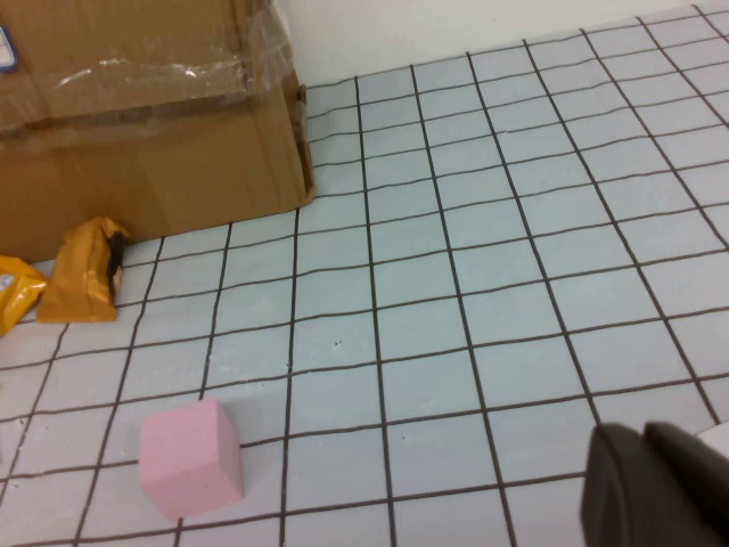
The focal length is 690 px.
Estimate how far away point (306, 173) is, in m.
0.50
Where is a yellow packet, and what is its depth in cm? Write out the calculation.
Location: (87, 268)
Endpoints: (75, 321), (91, 220)
Span in the image = sqrt((91 - 75)^2 + (321 - 220)^2) = 102 px
Actual span: about 6.6 cm
Depth = focal length * actual span / span in the image = 690 * 6.6 / 102 = 44.6 cm
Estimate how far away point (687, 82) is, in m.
0.56
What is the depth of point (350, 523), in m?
0.33
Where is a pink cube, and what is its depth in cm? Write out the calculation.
Location: (188, 447)
Endpoints: (174, 411), (204, 511)
Span in the image = sqrt((204 - 174)^2 + (511 - 411)^2) = 104 px
Actual span: about 5.1 cm
Depth = focal length * actual span / span in the image = 690 * 5.1 / 104 = 33.8 cm
